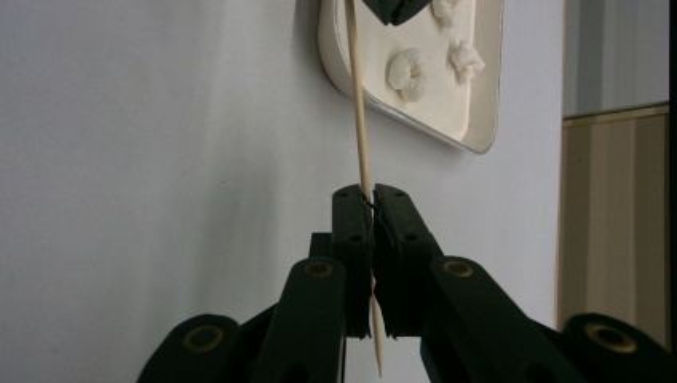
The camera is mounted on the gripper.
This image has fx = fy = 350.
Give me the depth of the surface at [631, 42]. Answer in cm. The surface at [631, 42] sits about 123.9 cm away.
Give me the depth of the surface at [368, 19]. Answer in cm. The surface at [368, 19] sits about 16.7 cm away.
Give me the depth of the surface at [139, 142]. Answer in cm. The surface at [139, 142] sits about 10.0 cm away.
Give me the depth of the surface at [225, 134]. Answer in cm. The surface at [225, 134] sits about 11.8 cm away.
